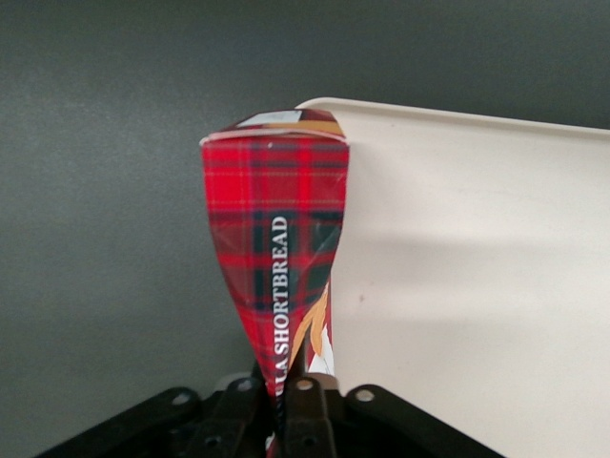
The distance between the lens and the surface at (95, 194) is two hundred thirty millimetres.
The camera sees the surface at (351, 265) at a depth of two hundred fifty-one millimetres.
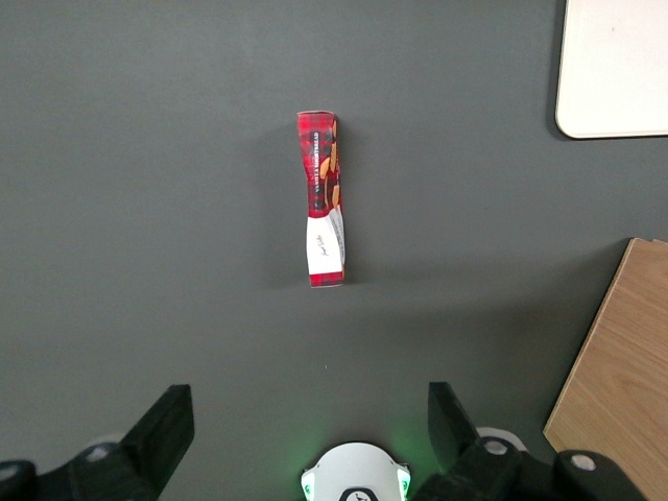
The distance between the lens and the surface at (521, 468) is ninety-eight millimetres.
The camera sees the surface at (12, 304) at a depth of six hundred seventeen millimetres.
